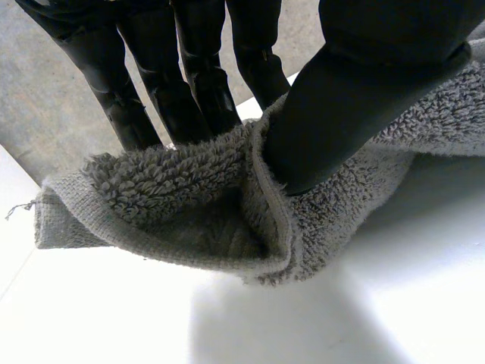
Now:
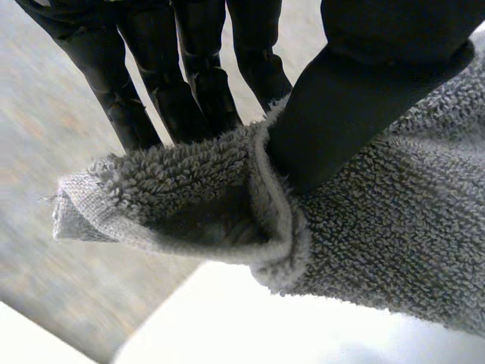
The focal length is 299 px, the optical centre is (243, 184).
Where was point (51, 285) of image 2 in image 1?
[20, 114]
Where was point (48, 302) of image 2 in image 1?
[14, 130]
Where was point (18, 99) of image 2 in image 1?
out of view
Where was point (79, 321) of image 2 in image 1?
[41, 158]
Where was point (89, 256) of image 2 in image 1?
[61, 99]
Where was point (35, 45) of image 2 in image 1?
out of view
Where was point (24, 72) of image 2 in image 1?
out of view
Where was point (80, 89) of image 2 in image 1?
out of view
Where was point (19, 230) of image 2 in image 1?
out of view
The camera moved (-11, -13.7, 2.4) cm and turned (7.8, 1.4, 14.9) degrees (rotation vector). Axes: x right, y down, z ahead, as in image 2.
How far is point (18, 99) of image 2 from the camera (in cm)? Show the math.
Match in image 1: out of view, so can't triangulate
Estimated depth ~ 52.7 cm
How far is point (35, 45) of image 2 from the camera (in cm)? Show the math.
Match in image 1: out of view, so can't triangulate
Estimated depth ~ 52.5 cm
